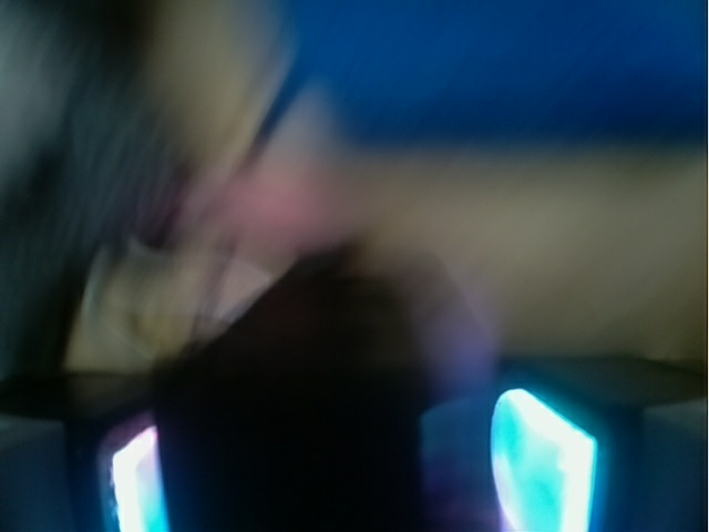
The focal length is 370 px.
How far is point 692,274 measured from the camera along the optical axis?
2.67 inches

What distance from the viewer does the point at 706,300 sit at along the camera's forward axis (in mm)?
68

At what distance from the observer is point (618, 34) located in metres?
0.06
